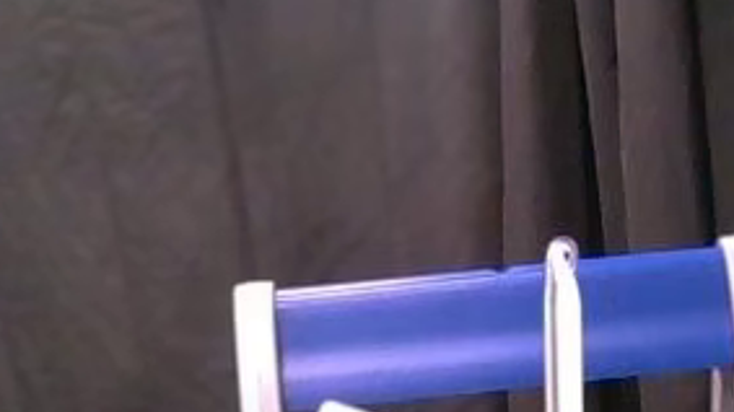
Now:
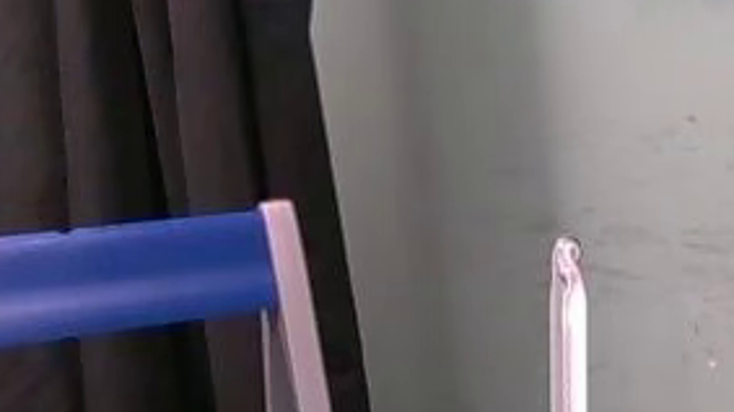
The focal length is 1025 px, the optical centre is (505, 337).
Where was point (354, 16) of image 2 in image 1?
out of view
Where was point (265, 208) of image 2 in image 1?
[727, 245]
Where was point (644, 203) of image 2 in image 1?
out of view
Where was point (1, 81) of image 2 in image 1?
[447, 98]
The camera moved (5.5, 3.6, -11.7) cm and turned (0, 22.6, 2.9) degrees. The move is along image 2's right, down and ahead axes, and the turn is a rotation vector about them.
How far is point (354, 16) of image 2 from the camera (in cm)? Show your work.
In image 1: out of view, so can't triangulate
Estimated depth ≈ 143.7 cm
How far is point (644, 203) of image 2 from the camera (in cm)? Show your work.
In image 1: out of view, so can't triangulate
Estimated depth ≈ 100.1 cm
